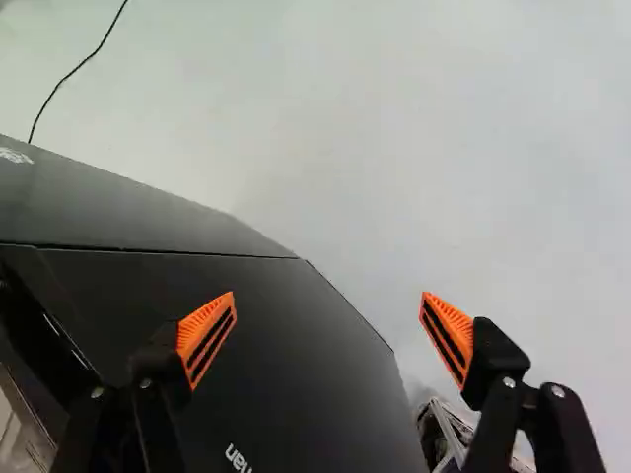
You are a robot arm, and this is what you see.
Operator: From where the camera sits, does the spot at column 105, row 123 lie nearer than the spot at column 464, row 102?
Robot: nope
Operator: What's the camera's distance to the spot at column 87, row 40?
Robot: roughly 1.21 metres
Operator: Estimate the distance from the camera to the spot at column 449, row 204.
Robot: roughly 0.84 metres
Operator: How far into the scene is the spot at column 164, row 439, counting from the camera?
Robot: roughly 0.08 metres
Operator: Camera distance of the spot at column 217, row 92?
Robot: roughly 1.04 metres
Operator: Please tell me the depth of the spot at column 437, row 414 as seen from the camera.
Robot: roughly 0.65 metres
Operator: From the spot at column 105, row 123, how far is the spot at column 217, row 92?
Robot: roughly 0.63 metres
